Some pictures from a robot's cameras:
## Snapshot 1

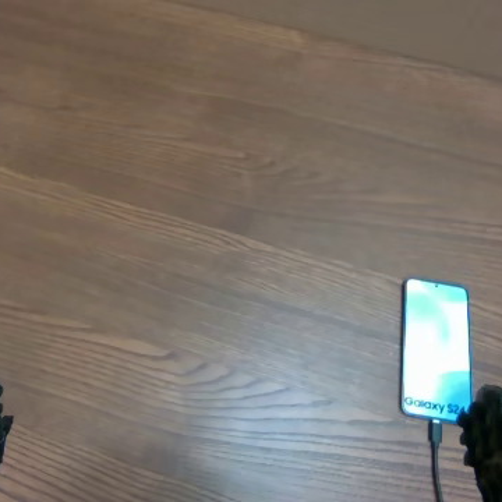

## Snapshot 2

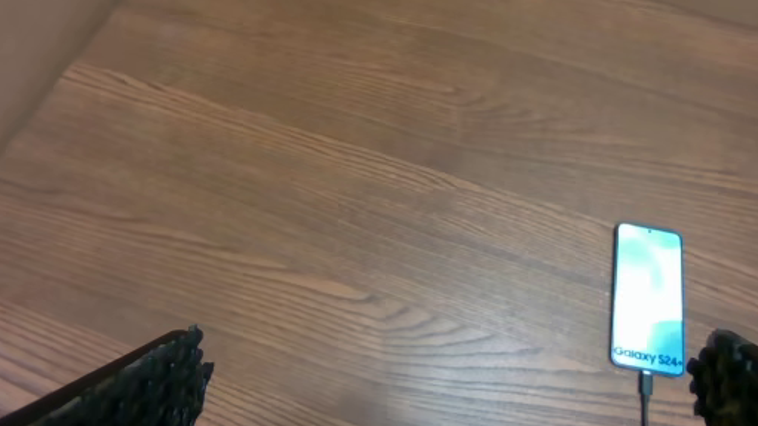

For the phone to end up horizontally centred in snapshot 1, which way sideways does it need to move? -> left
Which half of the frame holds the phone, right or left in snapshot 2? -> right
